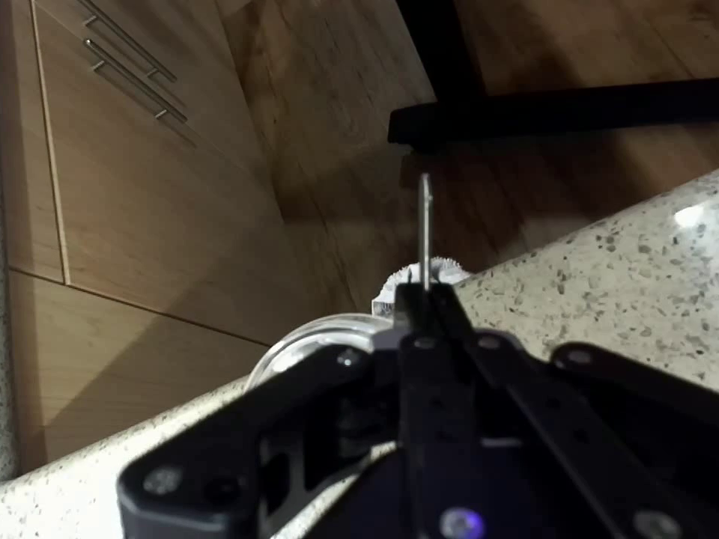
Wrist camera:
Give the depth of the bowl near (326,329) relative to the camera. 23.2 centimetres.
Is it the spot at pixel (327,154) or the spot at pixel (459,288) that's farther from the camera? The spot at pixel (327,154).
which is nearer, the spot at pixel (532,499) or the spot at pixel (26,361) The spot at pixel (532,499).
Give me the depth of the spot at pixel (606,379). 11.6 centimetres.
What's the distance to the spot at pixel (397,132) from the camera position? 120.5 centimetres.
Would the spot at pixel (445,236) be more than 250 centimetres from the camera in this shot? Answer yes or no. No.
